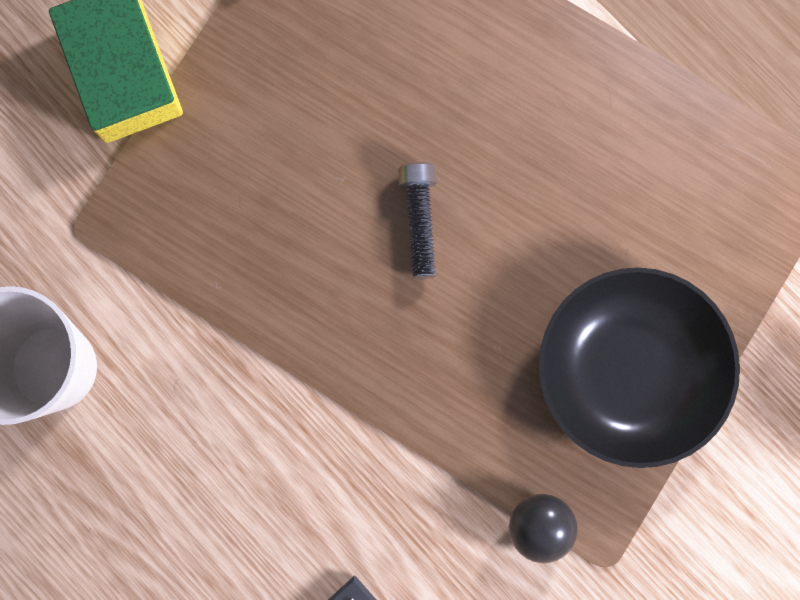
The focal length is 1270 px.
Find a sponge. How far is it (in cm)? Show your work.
Position in the image: (115, 65)
Endpoints: (72, 77), (157, 46)
Size in pixels = √((157 - 72)² + (77 - 46)²) = 90 px
True size ≈ 5.8 cm
Depth = focal length · true size / size in pixels = 1270 · 5.8 / 90 = 81.8 cm
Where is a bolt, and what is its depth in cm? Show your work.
Position in the image: (420, 215)
Endpoints: (417, 162), (417, 278)
Size in pixels = 278 - 162 = 116 px
True size ≈ 7.5 cm
Depth = focal length · true size / size in pixels = 1270 · 7.5 / 116 = 82.1 cm
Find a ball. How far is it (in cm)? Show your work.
Position in the image: (543, 528)
Endpoints: (509, 528), (577, 528)
Size in pixels = 577 - 509 = 68 px
True size ≈ 4.2 cm
Depth = focal length · true size / size in pixels = 1270 · 4.2 / 68 = 78.4 cm
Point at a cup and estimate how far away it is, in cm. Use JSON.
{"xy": [40, 357], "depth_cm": 82.9}
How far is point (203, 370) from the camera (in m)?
0.831
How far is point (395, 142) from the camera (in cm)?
84.7
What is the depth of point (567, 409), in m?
0.807
